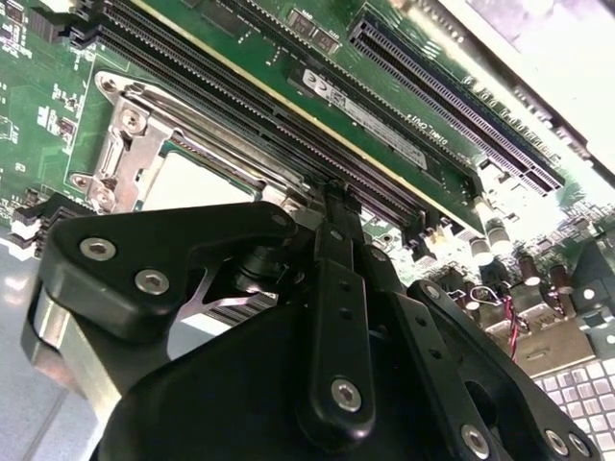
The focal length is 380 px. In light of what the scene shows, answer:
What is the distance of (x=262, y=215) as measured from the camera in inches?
4.39

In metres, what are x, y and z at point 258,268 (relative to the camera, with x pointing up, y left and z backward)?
(-0.011, 0.013, -0.108)

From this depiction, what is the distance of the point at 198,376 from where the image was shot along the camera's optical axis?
6.2 cm

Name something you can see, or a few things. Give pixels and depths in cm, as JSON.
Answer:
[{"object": "cpu cover", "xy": [131, 145], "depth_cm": 14.6}]

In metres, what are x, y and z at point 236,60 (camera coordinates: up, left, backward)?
(0.041, 0.017, -0.093)

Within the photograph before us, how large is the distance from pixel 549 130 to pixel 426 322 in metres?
0.085

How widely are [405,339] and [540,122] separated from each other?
0.301ft

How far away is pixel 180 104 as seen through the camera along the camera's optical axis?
136mm

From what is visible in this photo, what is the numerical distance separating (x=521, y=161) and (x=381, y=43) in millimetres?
61

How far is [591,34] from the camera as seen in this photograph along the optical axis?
0.151ft

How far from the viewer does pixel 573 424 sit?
8.4cm

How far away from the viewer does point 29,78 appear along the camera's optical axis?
0.452 feet

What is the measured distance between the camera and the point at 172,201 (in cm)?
16.1

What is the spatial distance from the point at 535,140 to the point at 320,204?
78 mm

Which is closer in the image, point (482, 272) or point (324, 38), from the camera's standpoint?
point (324, 38)

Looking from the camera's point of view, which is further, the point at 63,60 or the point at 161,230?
the point at 63,60

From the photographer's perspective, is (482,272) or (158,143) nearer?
(158,143)

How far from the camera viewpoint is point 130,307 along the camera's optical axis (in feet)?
0.216
